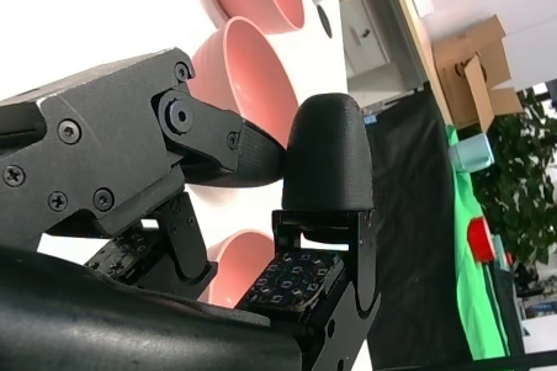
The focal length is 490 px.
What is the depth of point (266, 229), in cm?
43.6
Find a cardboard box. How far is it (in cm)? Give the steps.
Location: (471, 61)
Edges: (464, 31), (492, 121)
Apparent size = √((492 − 464)² + (121 − 31)²) = 94 px
Actual size ≈ 42.3 cm
Distance = focal length × actual size ÷ apparent size = 490 × 42.3 ÷ 94 = 220.5 cm
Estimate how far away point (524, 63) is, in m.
2.39
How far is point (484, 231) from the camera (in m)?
0.98
